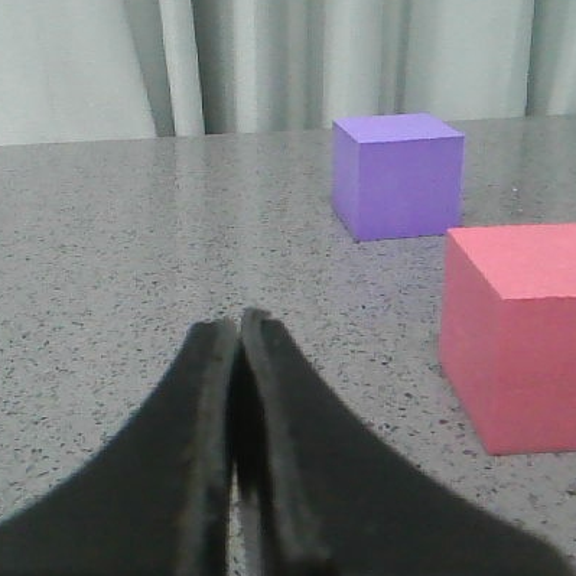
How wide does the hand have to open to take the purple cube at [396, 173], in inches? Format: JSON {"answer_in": 3.1}
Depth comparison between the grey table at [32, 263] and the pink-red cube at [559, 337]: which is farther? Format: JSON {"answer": "grey table"}
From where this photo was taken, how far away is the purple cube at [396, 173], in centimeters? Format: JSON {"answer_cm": 40.0}
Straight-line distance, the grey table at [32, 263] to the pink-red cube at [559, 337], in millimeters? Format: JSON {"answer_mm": 281}
